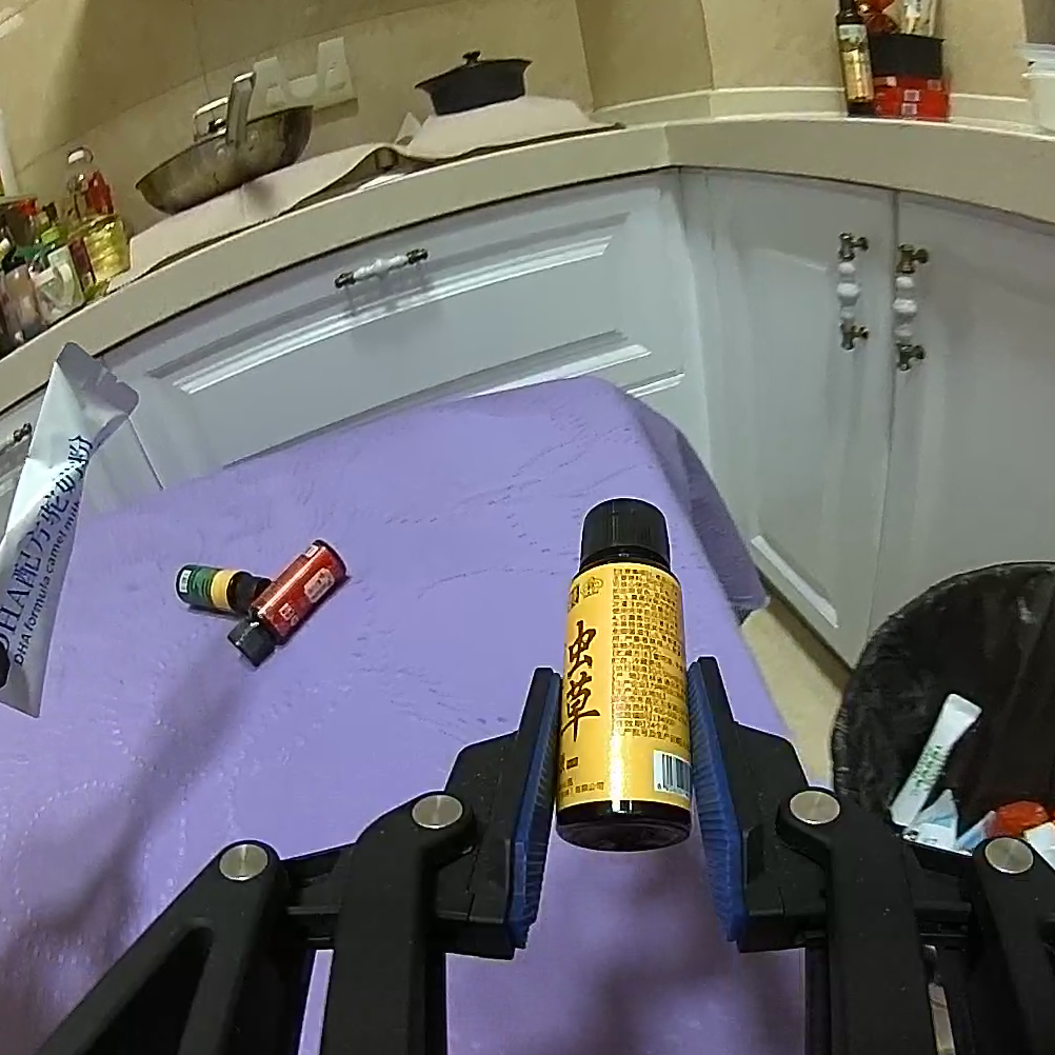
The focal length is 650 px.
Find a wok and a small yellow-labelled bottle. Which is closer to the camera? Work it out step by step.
Wok: pixel (225, 153), depth ≈ 67.8 cm
Small yellow-labelled bottle: pixel (625, 695), depth ≈ 10.5 cm
Compare the depths: 10.5 < 67.8
Answer: small yellow-labelled bottle
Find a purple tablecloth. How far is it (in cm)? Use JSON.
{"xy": [404, 558], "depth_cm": 32.6}
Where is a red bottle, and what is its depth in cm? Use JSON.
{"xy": [294, 600], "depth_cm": 28.6}
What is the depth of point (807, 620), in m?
1.022
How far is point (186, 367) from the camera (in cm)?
66.3
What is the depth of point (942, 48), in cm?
79.3
